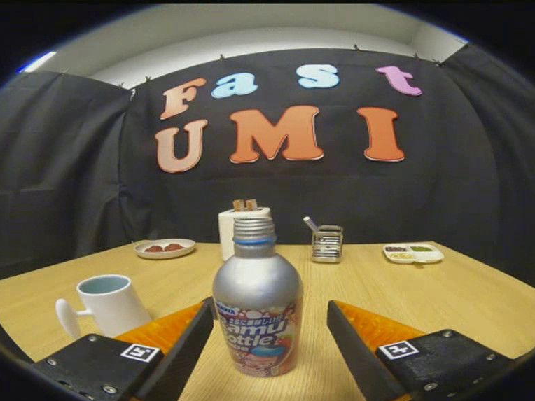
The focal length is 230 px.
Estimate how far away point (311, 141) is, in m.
0.814
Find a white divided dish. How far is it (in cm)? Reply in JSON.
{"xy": [413, 252], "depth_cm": 58.3}
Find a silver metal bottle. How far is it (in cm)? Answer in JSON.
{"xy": [257, 295], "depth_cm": 15.7}
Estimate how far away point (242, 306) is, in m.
0.158
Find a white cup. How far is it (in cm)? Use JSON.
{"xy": [108, 304], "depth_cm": 22.3}
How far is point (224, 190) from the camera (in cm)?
92.8
